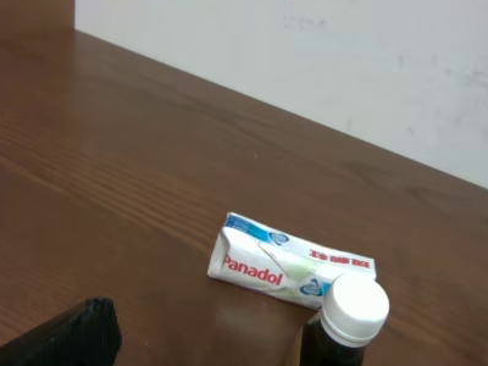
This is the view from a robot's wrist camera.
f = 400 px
Question: Camera-to-white cap range? Use meters. Digits only.
Answer: 0.183

Question: Can the hand, opened 0.012 m, get around the white cap?
Answer: no

